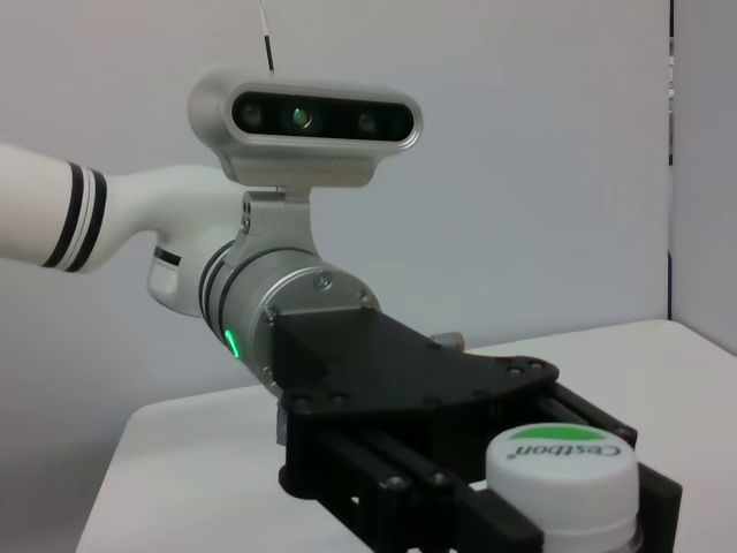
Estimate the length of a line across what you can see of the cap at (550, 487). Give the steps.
Actual span ≈ 3.1 cm
Opposite edges: (489, 487), (638, 487)
Span in pixels = 638 - 489 = 149 px
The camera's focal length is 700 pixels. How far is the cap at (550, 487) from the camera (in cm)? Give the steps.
Depth = focal length * actual span / span in pixels = 700 * 3.1 / 149 = 14.6 cm
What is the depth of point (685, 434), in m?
0.572
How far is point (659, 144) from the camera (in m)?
0.744
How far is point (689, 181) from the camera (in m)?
0.724
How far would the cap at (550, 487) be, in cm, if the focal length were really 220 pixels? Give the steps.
Depth = focal length * actual span / span in pixels = 220 * 3.1 / 149 = 4.6 cm
